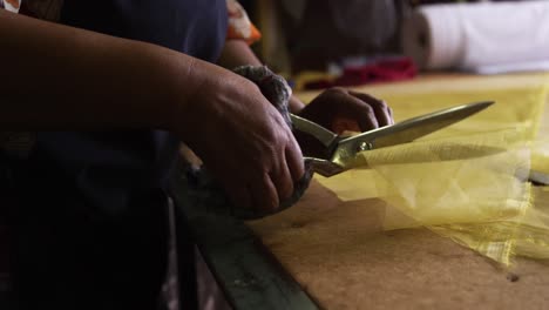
**Quick one: depth of the scissors? A rough figure will do. Say it as you would aloud.**
Eighty-one centimetres.

**Please tell me whether the point at [99, 180] or the point at [546, 228] is farther from the camera.**
The point at [99, 180].

**hey which is further back, the point at [143, 31] or the point at [424, 265]**
The point at [143, 31].

**how far apart the scissors seen at [377, 136] and the point at [546, 228]
A rough figure will do. Say it as you would aloud.**
Seventeen centimetres.

**how far is it the point at [143, 31] to the point at [99, 180]
A rough figure will do. Say it as you would aloud.**
Eighteen centimetres.

